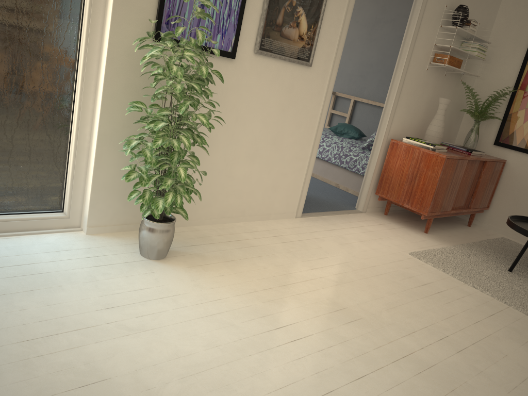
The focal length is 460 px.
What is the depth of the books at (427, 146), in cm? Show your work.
Endpoints: (402, 140), (446, 150)
True span ≈ 40.1 cm
Apparent span = √((446 - 402)² + (150 - 140)²) = 45 px
Depth = focal length · true span / apparent span = 460 · 40.1 / 45 = 409.9 cm
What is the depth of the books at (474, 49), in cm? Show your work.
Endpoints: (461, 47), (486, 50)
True span ≈ 24.3 cm
Apparent span = √((486 - 461)² + (50 - 47)²) = 25 px
Depth = focal length · true span / apparent span = 460 · 24.3 / 25 = 447.1 cm
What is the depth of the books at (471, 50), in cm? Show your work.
Endpoints: (460, 47), (486, 53)
True span ≈ 25.6 cm
Apparent span = √((486 - 460)² + (53 - 47)²) = 27 px
Depth = focal length · true span / apparent span = 460 · 25.6 / 27 = 436.1 cm
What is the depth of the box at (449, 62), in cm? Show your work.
Endpoints: (433, 57), (462, 63)
True span ≈ 27.0 cm
Apparent span = √((462 - 433)² + (63 - 57)²) = 30 px
Depth = focal length · true span / apparent span = 460 · 27.0 / 30 = 414.0 cm
